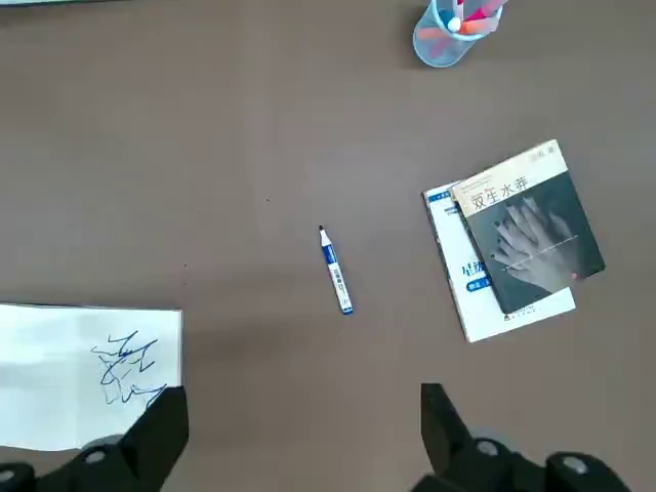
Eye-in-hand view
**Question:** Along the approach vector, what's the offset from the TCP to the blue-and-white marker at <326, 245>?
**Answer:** Approximately 42.9 centimeters

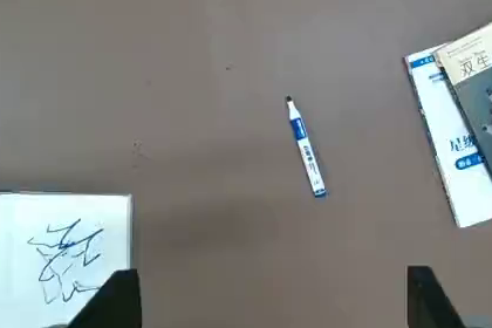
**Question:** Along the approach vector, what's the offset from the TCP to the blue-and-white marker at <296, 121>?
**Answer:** Approximately 43.0 centimeters

